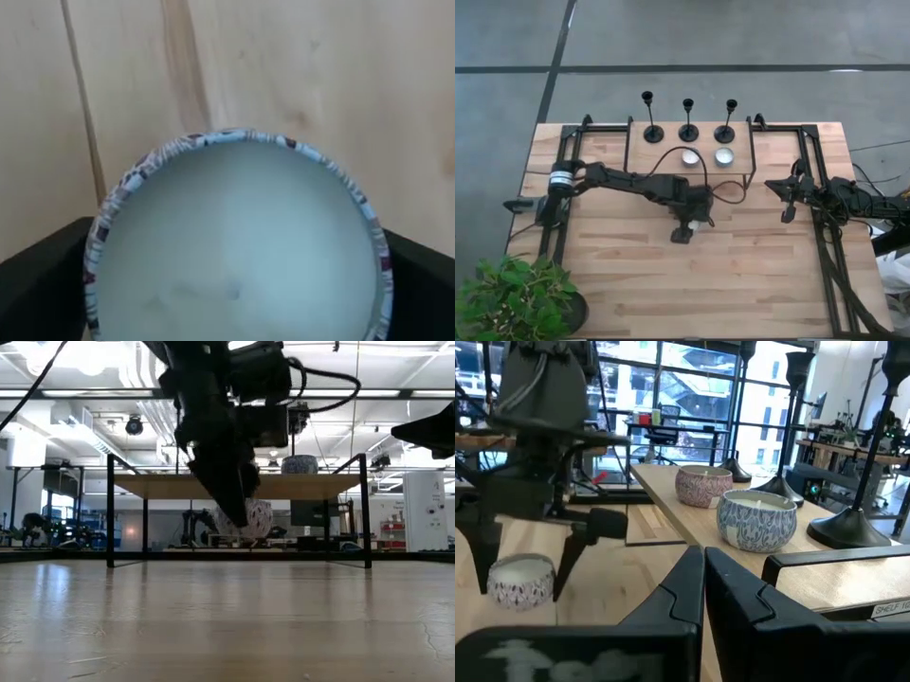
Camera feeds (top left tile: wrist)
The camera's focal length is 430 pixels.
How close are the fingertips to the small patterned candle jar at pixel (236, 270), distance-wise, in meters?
0.023 meters.
